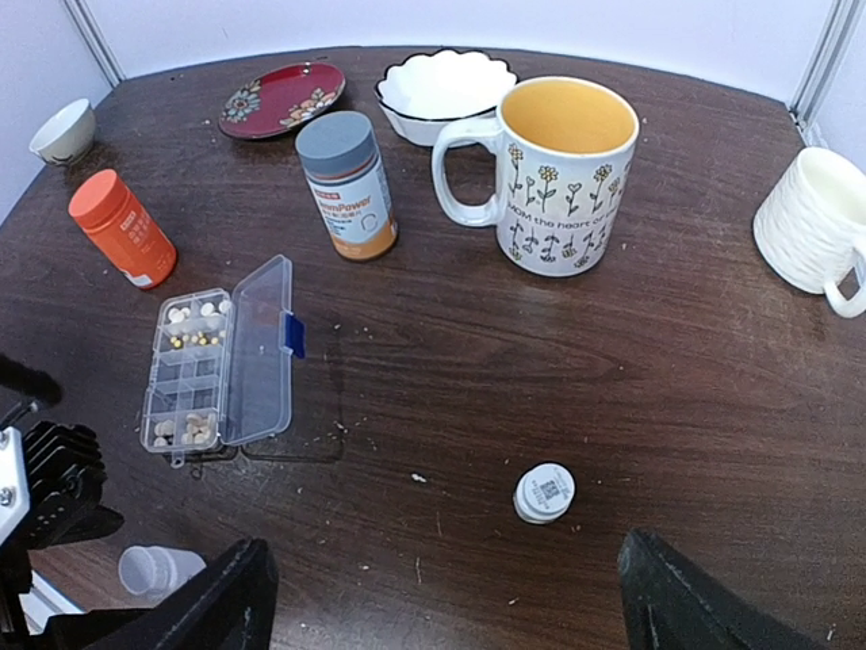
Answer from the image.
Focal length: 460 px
If pixels are streamed from the bottom row upward, does the white cap seen at column 545, row 490 arrive after the flowered mug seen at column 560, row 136?
no

Someone who gets it right says the flowered mug is on which side of the gripper in the camera view, left or right?
right

If the photo were a map with north at the top, would the flowered mug be north of the white cap seen at column 545, row 490?
yes

